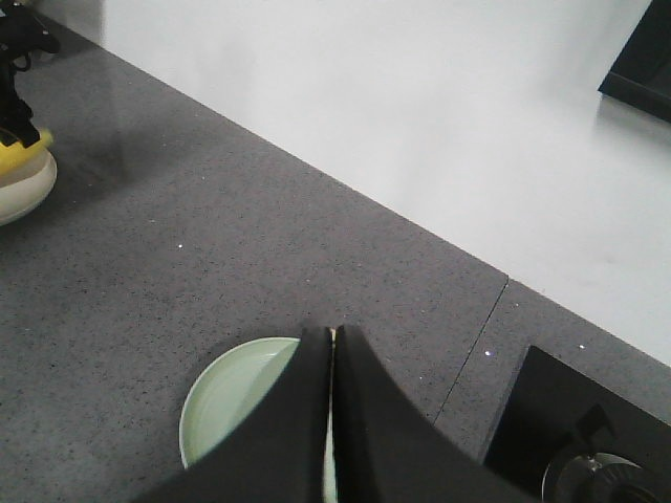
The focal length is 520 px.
is the camera less than 38 centimeters away from pixel (x=426, y=43)
(Y/N) N
Estimate the distance between the camera and pixel (x=427, y=279). 71.6 centimeters
Say the depth of pixel (x=88, y=259). 61.7 centimeters
